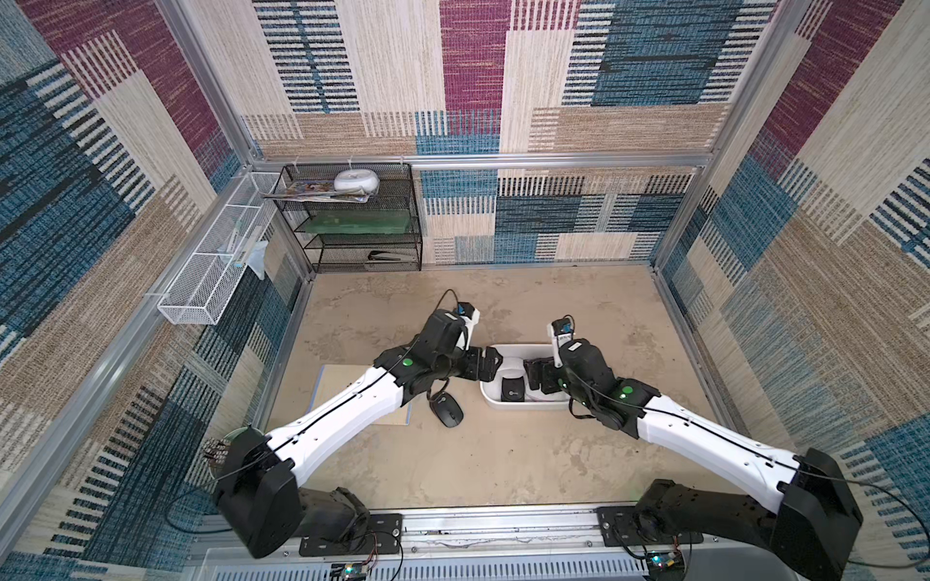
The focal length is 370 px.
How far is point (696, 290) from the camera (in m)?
1.076
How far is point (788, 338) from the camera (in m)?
0.765
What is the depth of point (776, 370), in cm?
80.3
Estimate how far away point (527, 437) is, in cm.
87.8
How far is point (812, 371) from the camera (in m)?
0.713
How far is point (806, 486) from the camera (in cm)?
46.3
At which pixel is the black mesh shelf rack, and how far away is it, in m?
(359, 216), 1.100 m
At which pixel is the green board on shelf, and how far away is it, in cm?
(356, 222), 98.6 cm
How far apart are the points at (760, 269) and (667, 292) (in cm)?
38.3
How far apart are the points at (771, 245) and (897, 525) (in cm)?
52.7
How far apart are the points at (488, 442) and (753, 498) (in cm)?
52.6
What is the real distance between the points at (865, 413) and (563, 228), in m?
0.783
